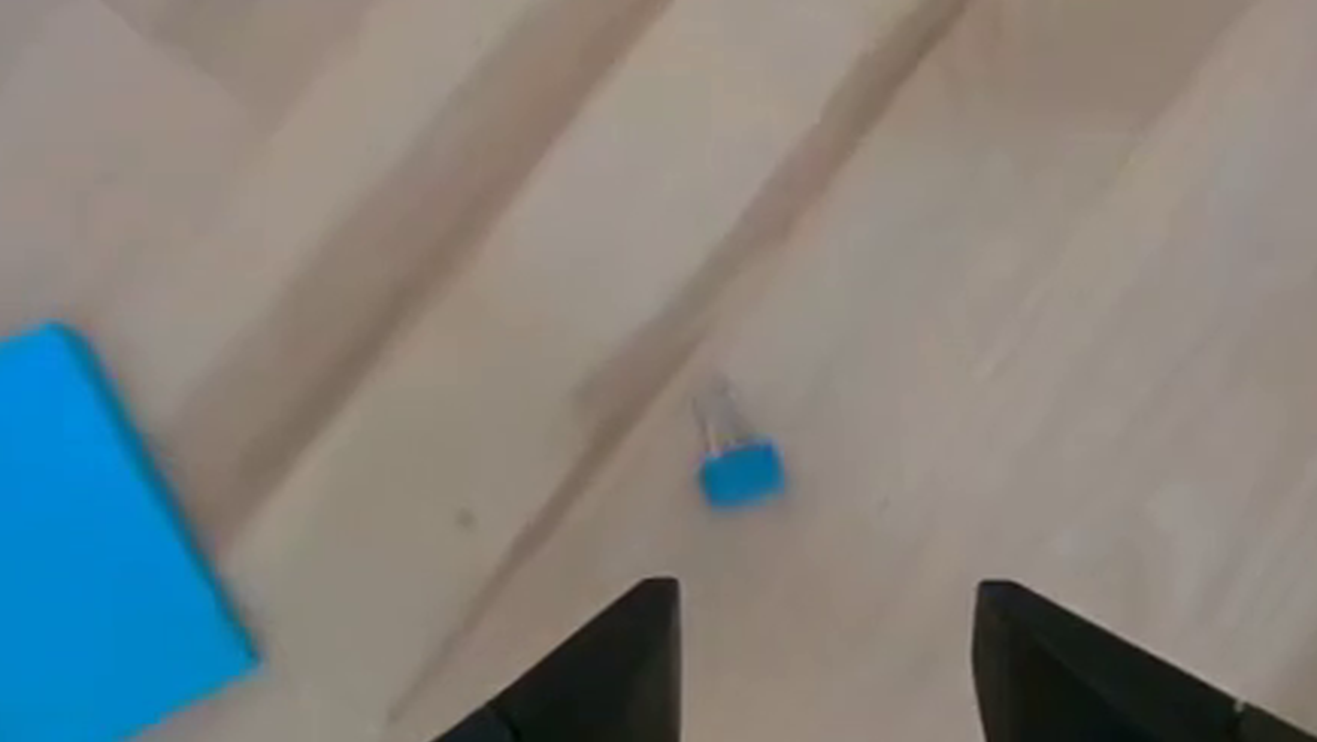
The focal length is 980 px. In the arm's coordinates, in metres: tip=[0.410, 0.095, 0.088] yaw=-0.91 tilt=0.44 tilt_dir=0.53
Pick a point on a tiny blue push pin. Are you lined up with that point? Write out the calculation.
Tiny blue push pin: pixel (740, 467)
Spot straight below the gripper: (748, 574)
Error right in the image ≈ -0.002 m
Error up in the image ≈ 0.022 m
Image right, in the arm's axes = (cos(yaw), sin(yaw)) = (cos(-0.91), sin(-0.91)) = (0.614, -0.790)
Image up, in the arm's axes = (-sin(yaw), cos(yaw)) = (0.790, 0.614)
Move = error right × image right + error up × image up = -0.002 × (0.614, -0.790) + 0.022 × (0.790, 0.614) = (0.016, 0.015) m
Target = tip + move = (0.410, 0.095) + (0.016, 0.015) = (0.426, 0.110) m
Distance to move = √(0.016² + 0.015²) = 0.022 m
Lined up (within 0.02 m)? 0.022 ≥ 0.02, so no
